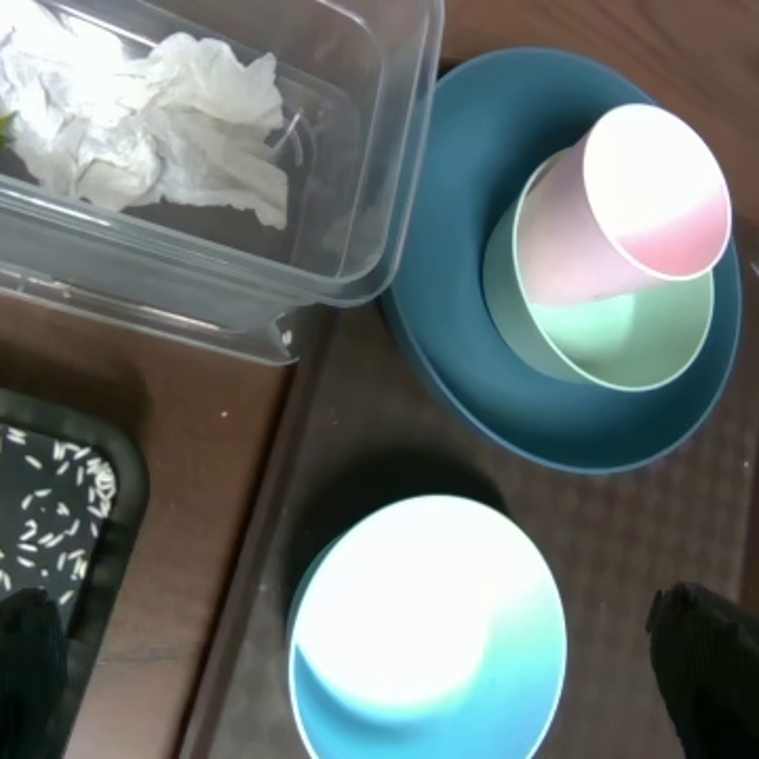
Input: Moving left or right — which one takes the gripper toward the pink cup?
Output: right
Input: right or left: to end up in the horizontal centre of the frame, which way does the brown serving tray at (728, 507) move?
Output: left
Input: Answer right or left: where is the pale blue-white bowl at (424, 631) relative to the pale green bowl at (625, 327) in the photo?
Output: left
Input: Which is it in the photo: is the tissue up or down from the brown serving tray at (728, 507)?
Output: up
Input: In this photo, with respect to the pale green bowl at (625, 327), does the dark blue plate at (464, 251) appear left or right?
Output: left
